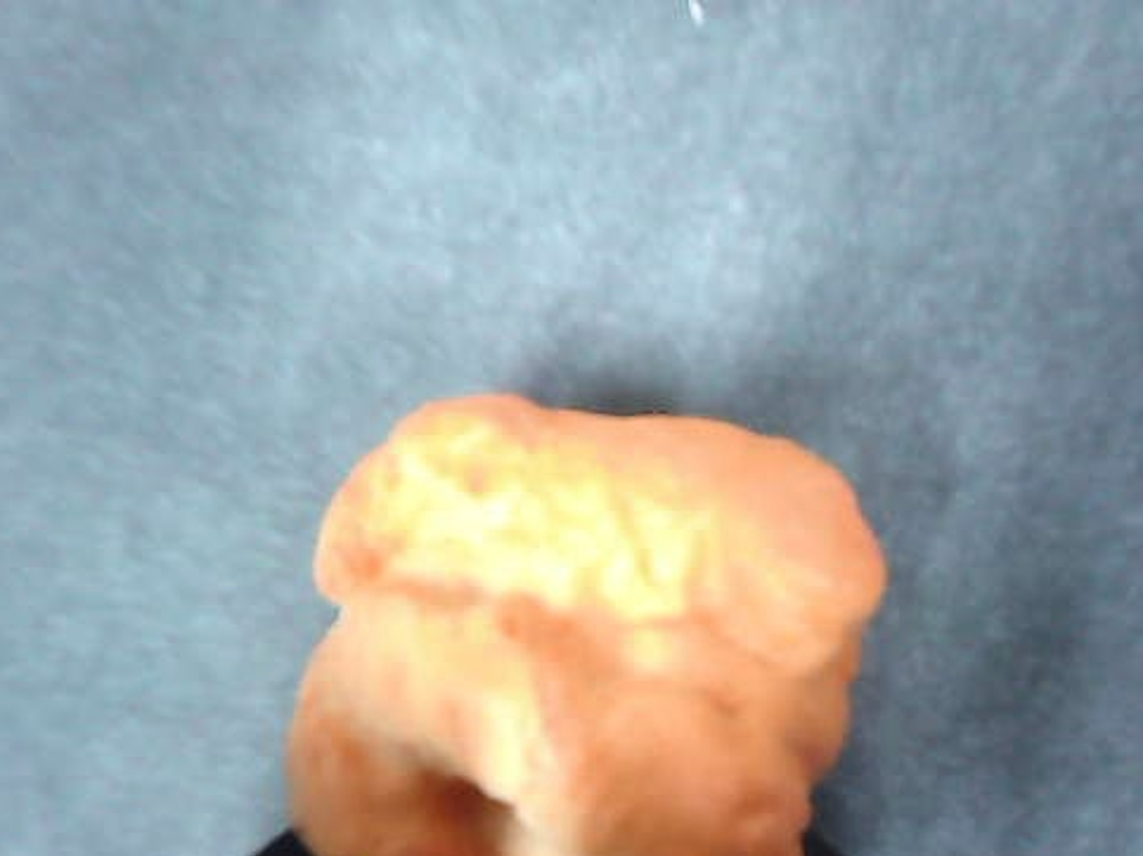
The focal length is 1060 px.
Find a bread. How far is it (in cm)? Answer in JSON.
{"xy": [571, 715], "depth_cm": 8.0}
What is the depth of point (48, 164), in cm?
15.4
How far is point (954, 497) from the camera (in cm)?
12.9
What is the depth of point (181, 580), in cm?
14.5
